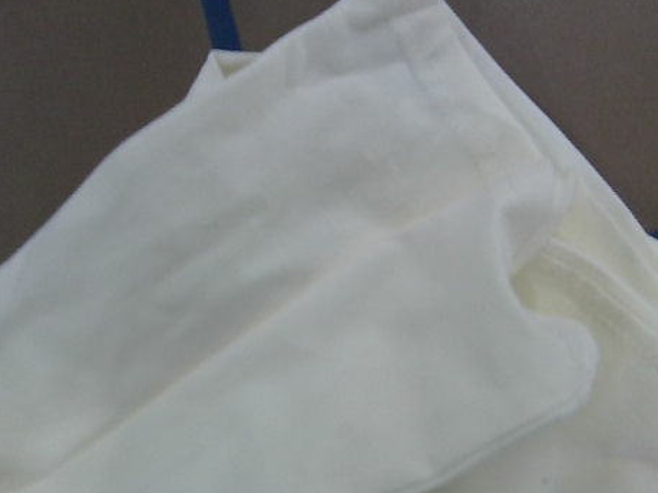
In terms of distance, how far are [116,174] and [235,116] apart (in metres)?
0.042

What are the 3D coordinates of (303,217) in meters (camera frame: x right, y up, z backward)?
(-0.008, 0.009, -0.212)

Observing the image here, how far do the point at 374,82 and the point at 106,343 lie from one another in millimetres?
121

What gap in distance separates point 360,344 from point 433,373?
0.025 meters

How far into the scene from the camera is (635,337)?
204mm

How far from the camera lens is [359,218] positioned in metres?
0.212

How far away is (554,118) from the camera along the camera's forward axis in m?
0.219

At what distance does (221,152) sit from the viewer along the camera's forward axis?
8.25 inches

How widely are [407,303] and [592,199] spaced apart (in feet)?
0.220

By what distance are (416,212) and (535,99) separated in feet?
0.185

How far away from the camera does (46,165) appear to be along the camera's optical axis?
0.798ft

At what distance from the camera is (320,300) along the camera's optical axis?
8.28 inches

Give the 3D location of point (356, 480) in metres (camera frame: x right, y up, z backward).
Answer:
(0.008, -0.073, -0.205)

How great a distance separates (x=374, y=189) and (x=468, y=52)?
0.180 ft

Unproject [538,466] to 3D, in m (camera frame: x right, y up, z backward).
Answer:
(0.066, -0.070, -0.208)

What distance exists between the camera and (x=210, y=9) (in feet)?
0.772

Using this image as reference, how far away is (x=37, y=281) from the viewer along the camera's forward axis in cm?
21.7

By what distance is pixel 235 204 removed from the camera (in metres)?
0.209
